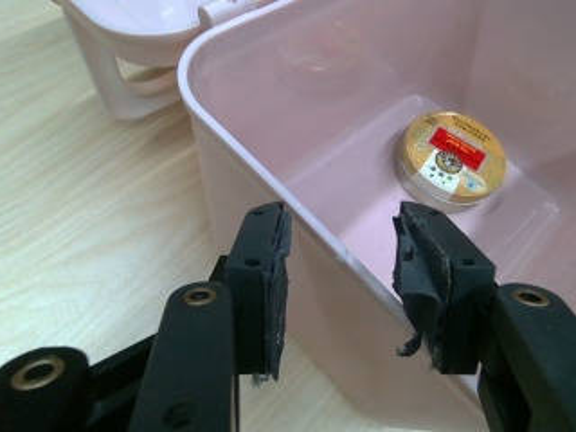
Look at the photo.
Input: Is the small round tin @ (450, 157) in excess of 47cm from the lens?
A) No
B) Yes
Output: A
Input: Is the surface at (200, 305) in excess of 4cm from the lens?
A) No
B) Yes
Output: B
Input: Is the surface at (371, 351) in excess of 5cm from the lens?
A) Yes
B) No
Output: A
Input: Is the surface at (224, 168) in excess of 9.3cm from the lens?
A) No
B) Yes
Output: B
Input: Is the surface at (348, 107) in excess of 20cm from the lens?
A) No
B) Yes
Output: B
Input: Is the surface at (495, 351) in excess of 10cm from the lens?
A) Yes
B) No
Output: B
